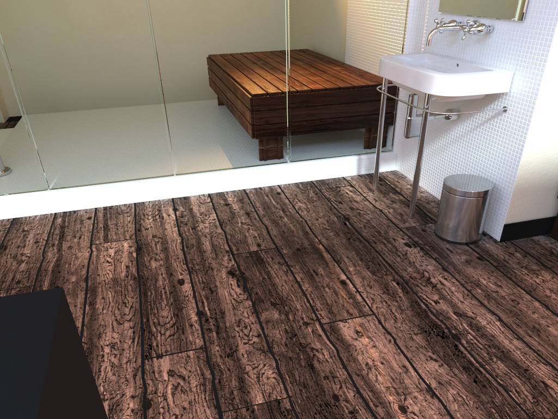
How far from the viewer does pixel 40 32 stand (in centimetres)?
226

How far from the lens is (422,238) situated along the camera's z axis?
2326 millimetres

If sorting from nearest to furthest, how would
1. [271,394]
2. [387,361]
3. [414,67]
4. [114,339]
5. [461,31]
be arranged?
[271,394] → [387,361] → [114,339] → [414,67] → [461,31]

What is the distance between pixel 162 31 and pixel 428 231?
1.65 metres

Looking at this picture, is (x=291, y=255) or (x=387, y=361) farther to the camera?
(x=291, y=255)

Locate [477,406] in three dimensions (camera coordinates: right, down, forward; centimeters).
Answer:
(59, 53, 144)

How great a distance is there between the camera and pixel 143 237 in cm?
239

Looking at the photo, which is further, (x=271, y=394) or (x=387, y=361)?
(x=387, y=361)

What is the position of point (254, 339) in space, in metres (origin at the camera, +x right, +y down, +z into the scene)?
(-0.09, 0.39, 1.72)

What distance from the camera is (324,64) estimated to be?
269 cm

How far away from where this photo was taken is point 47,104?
2.41m

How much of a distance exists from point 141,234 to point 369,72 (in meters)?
1.57

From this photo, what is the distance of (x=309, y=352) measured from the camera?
166cm

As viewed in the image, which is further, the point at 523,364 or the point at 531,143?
the point at 531,143

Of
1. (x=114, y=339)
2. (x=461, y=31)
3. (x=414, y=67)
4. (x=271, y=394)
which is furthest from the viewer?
(x=461, y=31)

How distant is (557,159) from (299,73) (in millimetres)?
1362

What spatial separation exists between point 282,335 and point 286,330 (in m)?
0.03

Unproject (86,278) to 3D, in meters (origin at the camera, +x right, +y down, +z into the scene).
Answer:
(-0.83, 0.21, 2.08)

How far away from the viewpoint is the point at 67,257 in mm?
2243

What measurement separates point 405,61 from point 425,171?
643 mm

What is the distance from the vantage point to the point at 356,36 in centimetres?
267

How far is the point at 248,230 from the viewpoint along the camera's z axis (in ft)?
8.00

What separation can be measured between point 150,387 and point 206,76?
166 centimetres
